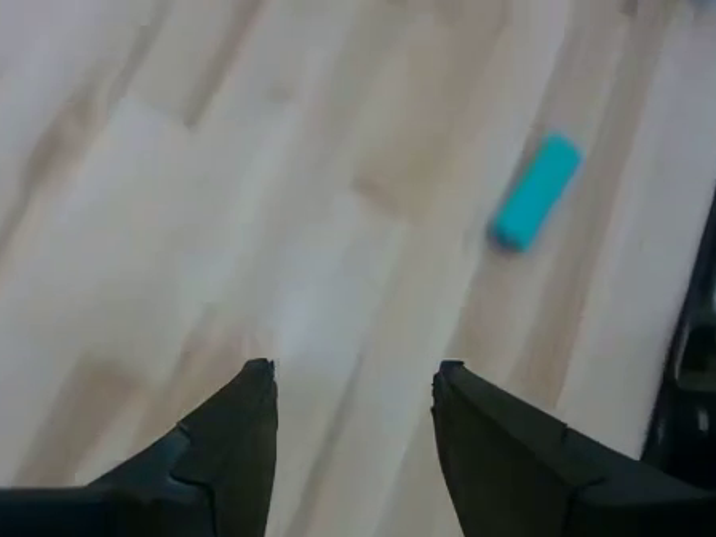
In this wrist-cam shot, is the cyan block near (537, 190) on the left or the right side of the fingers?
Right
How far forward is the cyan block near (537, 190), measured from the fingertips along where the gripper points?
210mm
